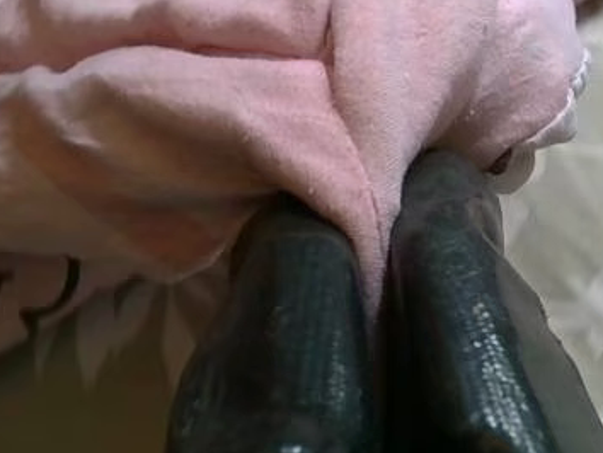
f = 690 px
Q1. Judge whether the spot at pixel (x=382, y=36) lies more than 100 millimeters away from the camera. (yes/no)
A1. no

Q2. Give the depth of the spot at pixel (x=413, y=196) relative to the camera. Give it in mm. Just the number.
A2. 72

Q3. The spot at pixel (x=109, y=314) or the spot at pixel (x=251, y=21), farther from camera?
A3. spot at pixel (x=109, y=314)

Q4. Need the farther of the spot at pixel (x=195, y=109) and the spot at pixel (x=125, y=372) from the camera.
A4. spot at pixel (x=125, y=372)

